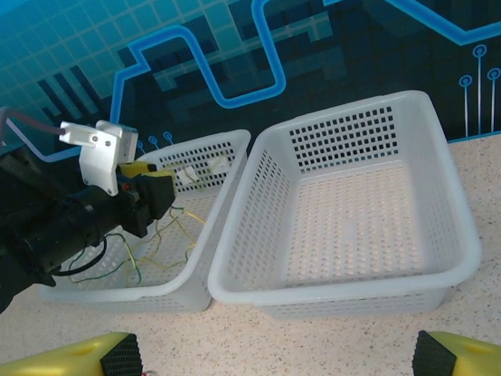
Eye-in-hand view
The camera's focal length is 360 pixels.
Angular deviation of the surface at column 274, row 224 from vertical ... 16°
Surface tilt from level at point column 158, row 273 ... 0°
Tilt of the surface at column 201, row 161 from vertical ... 15°
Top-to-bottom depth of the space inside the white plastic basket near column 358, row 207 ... 10.0 cm
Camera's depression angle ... 32°
